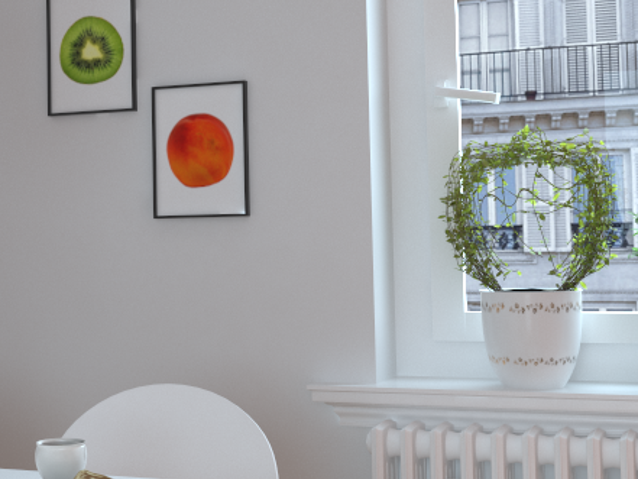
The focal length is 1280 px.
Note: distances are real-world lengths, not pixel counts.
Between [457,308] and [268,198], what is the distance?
509mm

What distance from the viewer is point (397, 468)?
2.92 meters

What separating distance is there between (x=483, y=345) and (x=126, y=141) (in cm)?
99

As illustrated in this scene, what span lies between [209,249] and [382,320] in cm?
44

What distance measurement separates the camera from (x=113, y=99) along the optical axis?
314 cm

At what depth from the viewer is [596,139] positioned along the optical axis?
2.96 metres

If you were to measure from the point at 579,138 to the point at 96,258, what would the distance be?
1188 millimetres

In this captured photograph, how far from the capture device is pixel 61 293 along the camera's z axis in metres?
3.20

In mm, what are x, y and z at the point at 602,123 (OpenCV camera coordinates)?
(633, -262, 2961)

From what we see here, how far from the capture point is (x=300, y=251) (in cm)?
300

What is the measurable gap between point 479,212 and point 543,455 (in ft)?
1.78

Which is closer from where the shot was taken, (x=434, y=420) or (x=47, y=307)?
(x=434, y=420)

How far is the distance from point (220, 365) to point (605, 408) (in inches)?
34.7

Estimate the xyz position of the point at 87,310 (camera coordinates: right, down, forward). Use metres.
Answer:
(-0.58, 0.18, 3.17)

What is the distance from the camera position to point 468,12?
3.05 metres

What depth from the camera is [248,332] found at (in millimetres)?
3043

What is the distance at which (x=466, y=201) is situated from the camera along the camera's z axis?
2.89 meters

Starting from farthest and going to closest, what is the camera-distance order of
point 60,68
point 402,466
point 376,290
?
point 60,68, point 376,290, point 402,466

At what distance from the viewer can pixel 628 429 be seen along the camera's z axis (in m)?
2.78

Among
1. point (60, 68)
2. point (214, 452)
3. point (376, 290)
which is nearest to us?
point (214, 452)

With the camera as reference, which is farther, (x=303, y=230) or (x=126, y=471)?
(x=303, y=230)

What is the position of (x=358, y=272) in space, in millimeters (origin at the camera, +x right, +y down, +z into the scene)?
(87, 75, 2961)

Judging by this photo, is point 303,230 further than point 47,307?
No
